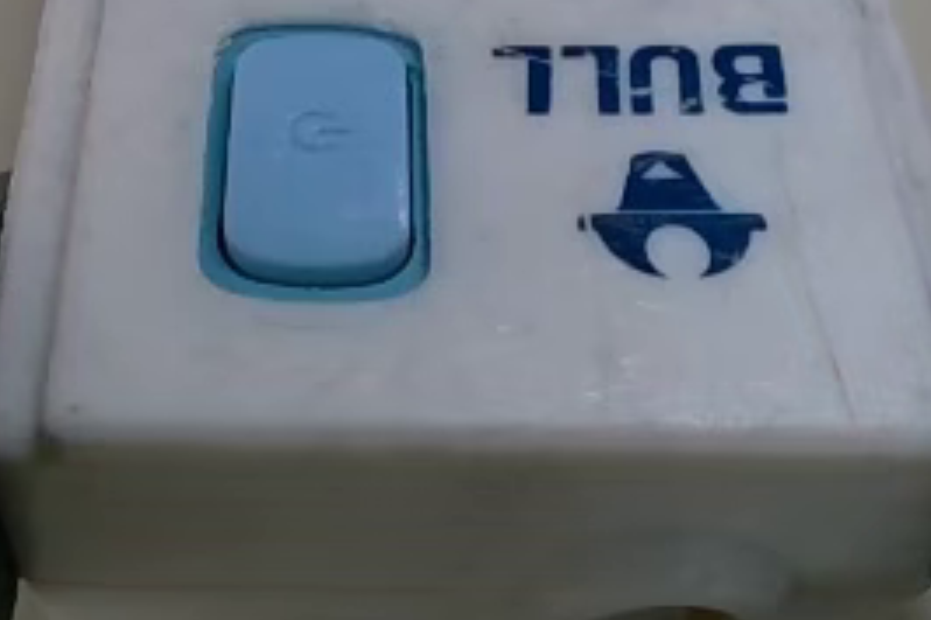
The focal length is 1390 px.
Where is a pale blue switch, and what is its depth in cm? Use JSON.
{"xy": [316, 197], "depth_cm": 7.8}
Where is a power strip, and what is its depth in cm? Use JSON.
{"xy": [488, 278], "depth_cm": 7.6}
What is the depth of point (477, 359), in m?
0.073
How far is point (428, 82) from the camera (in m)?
0.085
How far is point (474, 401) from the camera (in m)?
0.072
